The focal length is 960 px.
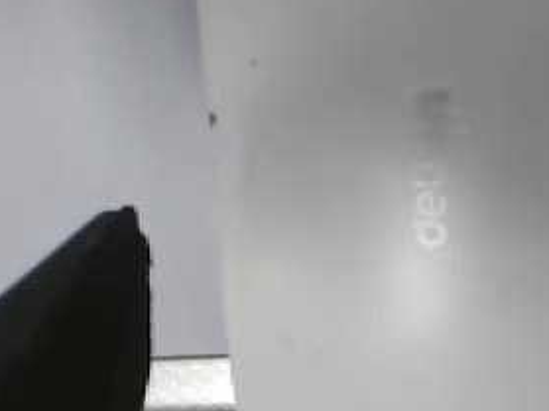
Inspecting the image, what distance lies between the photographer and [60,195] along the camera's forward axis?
0.665ft

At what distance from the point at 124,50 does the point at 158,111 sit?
13mm

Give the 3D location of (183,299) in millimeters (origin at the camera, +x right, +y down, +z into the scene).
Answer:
(-18, 19, 210)

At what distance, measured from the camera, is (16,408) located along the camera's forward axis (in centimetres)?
9.1

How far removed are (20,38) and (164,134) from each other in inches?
1.26

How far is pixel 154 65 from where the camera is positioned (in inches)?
7.35

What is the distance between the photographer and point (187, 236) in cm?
20.3

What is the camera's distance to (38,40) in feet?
0.616

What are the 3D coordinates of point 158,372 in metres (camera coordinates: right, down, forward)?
(-0.024, 0.034, 0.217)

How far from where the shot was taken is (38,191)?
20.3 centimetres

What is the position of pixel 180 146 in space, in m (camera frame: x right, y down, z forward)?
(-0.018, -0.012, 0.194)

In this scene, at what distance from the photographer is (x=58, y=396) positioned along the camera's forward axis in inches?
3.94

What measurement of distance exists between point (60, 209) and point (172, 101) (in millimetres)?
34

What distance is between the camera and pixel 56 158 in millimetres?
199

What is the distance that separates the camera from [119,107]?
0.629 feet
